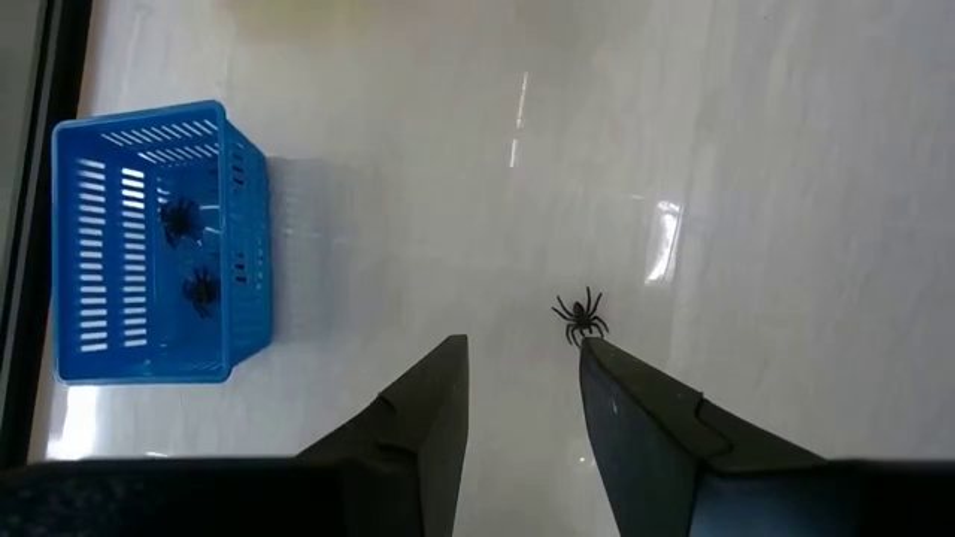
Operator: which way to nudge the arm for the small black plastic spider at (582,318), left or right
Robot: Right.
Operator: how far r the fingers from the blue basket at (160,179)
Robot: 33 centimeters.
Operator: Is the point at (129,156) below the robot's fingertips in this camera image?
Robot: No.
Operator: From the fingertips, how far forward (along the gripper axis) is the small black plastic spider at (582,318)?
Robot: 15 centimeters.
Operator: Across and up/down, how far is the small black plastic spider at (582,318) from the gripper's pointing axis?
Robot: Right: 5 centimeters, down: 6 centimeters.
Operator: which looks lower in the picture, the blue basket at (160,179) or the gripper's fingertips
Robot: The gripper's fingertips.
